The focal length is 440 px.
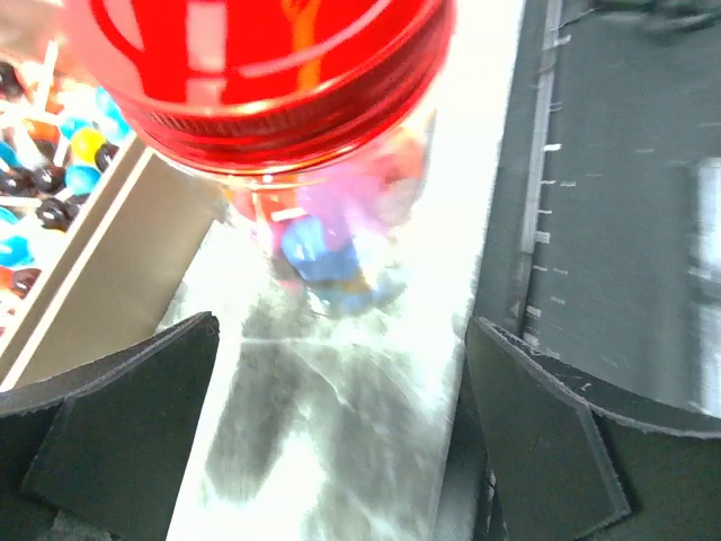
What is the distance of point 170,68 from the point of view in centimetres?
6.2

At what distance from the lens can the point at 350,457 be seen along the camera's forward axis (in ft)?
0.51

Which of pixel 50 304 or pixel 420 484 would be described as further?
pixel 420 484

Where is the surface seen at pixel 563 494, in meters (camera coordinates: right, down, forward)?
(0.037, 0.040, 0.079)

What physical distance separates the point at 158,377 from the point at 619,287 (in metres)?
0.16

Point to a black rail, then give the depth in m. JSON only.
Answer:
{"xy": [608, 225], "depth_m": 0.172}

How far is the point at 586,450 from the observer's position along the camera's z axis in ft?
0.23

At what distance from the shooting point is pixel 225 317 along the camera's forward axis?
173 millimetres

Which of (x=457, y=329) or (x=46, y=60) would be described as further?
(x=46, y=60)

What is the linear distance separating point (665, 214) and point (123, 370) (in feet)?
0.63

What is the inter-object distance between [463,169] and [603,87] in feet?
0.24

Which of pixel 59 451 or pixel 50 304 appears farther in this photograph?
pixel 50 304

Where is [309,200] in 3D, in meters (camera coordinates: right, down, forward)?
(-0.010, -0.014, 0.084)

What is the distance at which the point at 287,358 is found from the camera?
16.7 cm

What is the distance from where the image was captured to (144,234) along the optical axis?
0.15 m

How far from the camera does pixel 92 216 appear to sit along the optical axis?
0.13 m

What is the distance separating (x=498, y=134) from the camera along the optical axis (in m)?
0.19

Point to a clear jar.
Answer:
[327,242]

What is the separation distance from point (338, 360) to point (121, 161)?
0.10 metres
